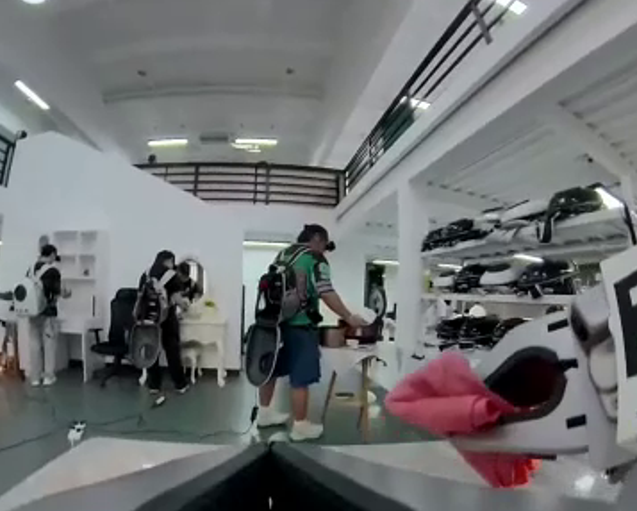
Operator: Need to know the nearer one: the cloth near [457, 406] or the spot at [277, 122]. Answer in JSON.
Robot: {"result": "cloth near [457, 406]"}
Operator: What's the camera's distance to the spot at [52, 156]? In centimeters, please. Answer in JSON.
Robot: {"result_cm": 268.4}
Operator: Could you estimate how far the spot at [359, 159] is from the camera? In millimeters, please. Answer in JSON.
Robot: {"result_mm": 5044}
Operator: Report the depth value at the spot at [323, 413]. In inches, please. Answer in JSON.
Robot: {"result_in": 85.4}
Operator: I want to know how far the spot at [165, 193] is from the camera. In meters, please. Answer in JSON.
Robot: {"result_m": 3.263}
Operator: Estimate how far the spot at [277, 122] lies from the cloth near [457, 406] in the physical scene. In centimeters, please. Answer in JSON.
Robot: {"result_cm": 668.0}
